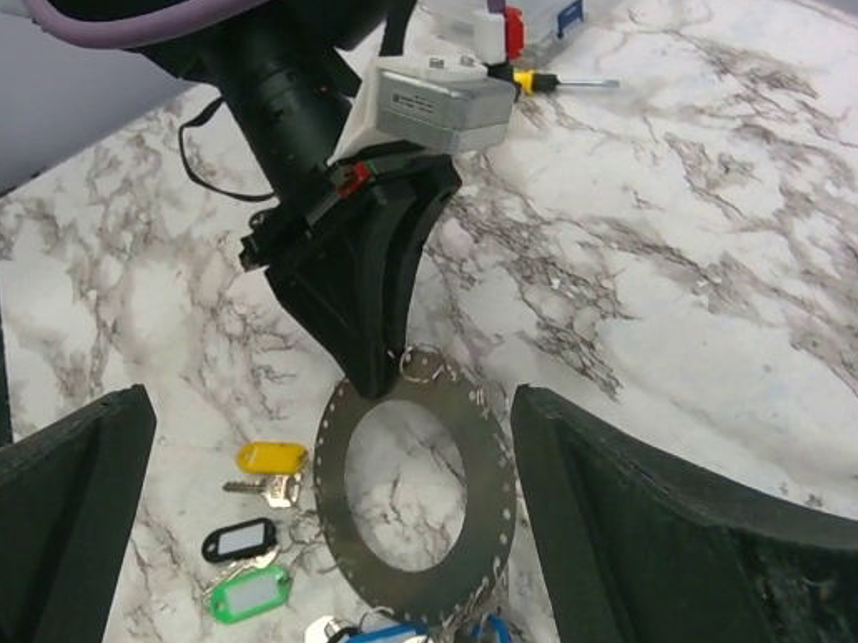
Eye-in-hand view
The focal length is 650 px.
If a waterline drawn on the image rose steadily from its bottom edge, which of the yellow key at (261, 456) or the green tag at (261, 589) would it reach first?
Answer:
the green tag
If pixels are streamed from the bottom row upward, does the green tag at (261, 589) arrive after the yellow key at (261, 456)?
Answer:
no
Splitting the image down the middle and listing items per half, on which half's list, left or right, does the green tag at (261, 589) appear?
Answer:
left
